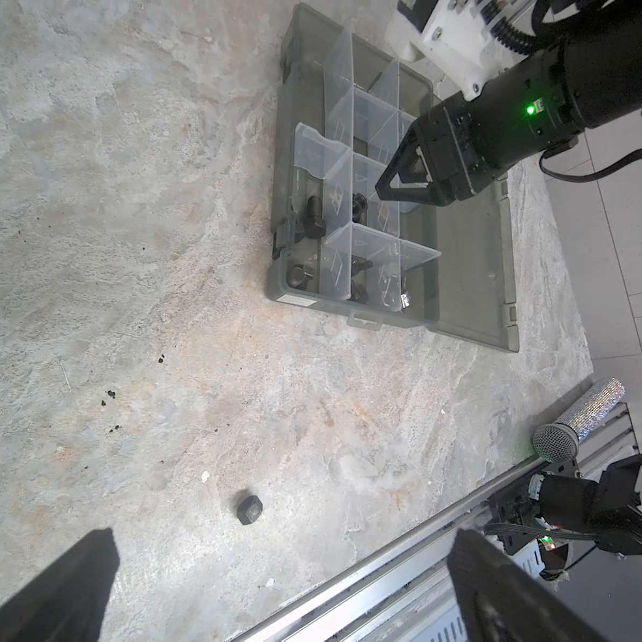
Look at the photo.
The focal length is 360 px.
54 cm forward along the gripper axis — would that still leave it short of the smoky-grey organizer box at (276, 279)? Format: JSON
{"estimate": false}
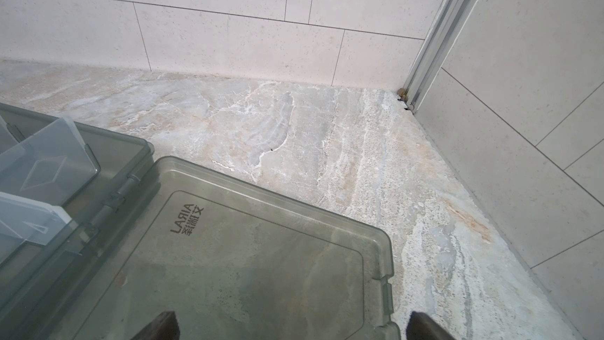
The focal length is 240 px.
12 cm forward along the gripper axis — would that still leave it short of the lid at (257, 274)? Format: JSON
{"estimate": false}
